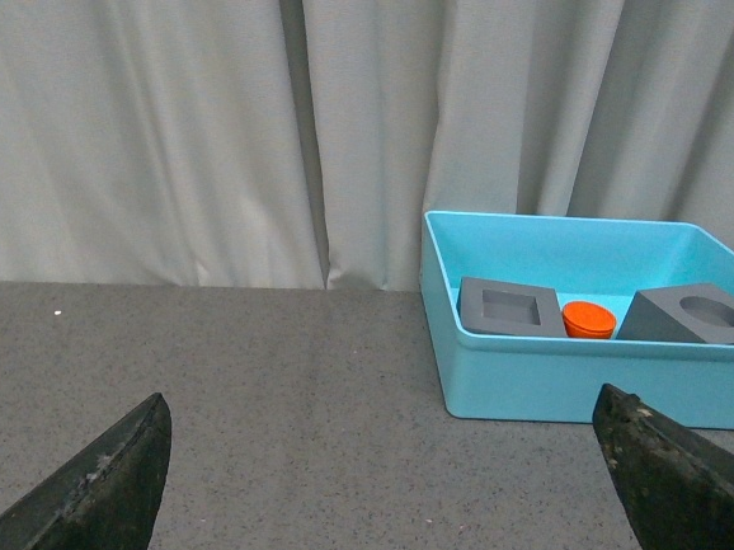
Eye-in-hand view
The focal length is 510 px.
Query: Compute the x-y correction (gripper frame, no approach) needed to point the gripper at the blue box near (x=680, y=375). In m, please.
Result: right 0.280 meters; down 0.185 meters
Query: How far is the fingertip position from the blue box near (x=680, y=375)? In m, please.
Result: 0.421 meters
